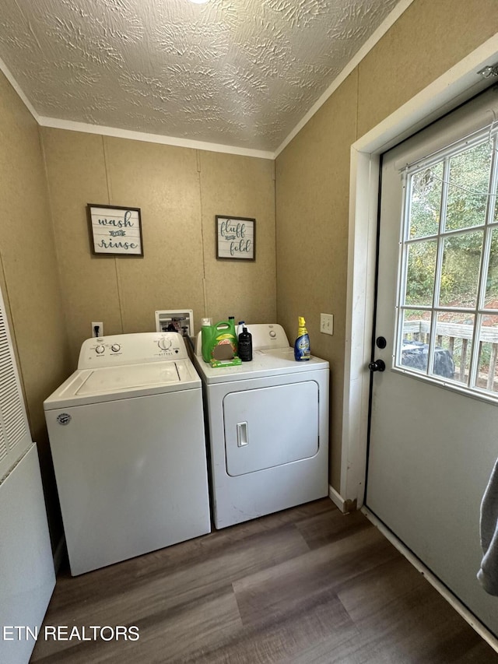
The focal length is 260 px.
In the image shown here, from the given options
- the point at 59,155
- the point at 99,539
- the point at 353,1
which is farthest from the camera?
the point at 59,155

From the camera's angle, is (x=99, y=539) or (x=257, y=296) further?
(x=257, y=296)

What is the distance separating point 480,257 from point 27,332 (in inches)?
77.4

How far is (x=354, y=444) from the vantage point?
5.02 ft

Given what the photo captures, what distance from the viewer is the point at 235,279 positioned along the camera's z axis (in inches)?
82.2

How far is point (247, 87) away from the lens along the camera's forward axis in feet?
4.54

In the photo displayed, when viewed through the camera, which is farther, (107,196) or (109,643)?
(107,196)

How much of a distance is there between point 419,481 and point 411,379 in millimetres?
492

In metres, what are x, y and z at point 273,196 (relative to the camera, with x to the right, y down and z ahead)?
(0.20, -1.11, 2.11)

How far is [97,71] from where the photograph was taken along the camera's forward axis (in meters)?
1.27

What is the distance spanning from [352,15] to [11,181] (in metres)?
1.66

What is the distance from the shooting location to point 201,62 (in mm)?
1229

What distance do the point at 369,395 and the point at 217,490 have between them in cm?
103

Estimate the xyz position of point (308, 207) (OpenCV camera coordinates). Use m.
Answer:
(0.39, -0.82, 1.70)

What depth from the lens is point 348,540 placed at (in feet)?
4.66

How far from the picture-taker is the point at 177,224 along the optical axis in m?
1.90

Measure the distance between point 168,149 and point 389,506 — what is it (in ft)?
8.75

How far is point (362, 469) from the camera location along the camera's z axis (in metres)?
1.57

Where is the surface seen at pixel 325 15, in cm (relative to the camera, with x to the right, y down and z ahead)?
(31, -127, 103)

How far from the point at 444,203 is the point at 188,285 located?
1574 mm

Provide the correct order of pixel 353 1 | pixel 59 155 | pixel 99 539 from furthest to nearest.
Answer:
1. pixel 59 155
2. pixel 99 539
3. pixel 353 1

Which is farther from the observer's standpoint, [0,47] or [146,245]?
[146,245]

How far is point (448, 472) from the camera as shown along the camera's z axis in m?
1.10
